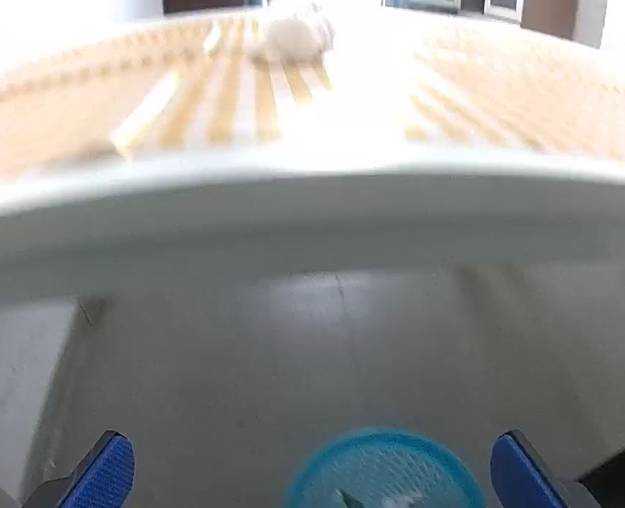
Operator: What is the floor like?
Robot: It is a plain, smooth grey floor.
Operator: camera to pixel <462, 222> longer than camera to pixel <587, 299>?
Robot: No.
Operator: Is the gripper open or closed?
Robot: Open
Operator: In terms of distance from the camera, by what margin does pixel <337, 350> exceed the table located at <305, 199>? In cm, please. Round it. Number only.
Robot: 90
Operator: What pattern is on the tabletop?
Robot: Tan and white stripes
